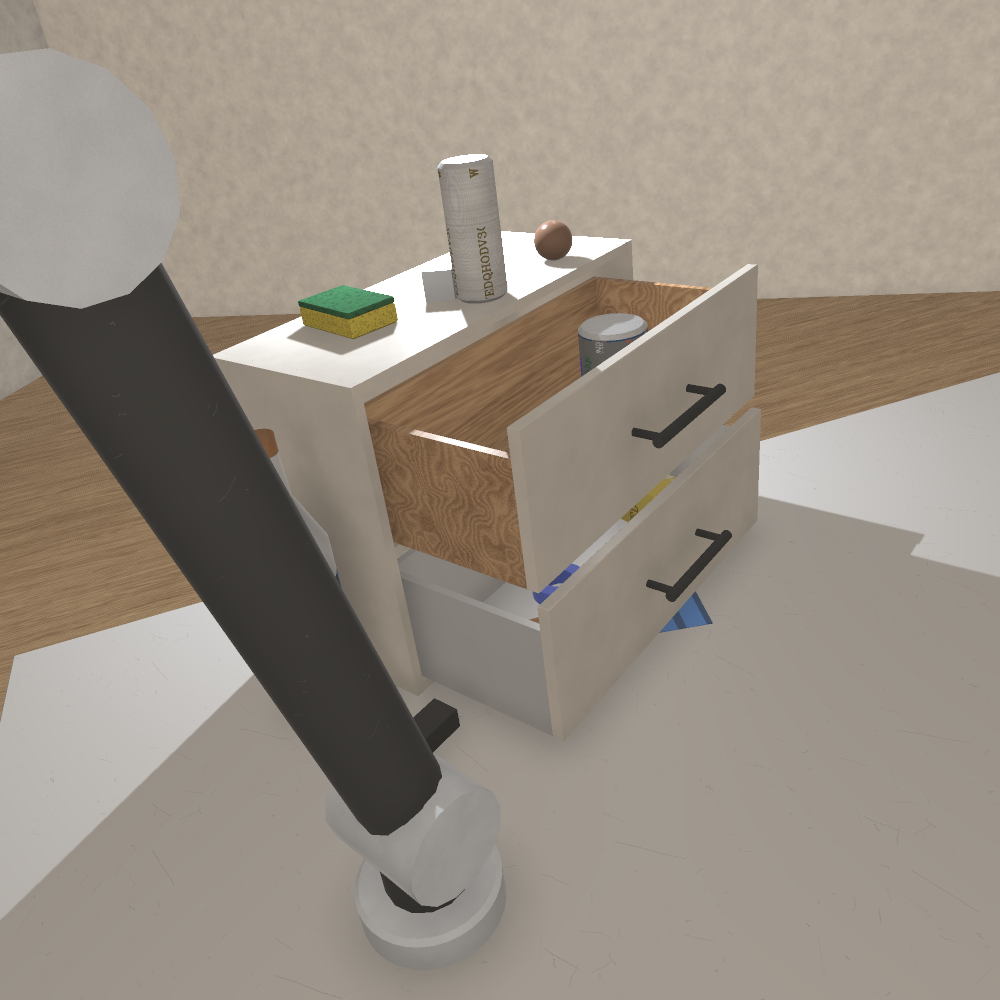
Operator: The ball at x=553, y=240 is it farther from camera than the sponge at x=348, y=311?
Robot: Yes.
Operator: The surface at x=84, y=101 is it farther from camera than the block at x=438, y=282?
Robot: No.
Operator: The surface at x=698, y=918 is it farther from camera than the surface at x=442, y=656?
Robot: No.
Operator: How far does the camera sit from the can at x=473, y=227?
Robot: 0.842 m.
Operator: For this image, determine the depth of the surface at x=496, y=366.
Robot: 0.934 m.
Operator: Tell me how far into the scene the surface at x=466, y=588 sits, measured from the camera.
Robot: 0.968 m.
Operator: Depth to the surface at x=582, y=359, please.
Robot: 0.946 m.
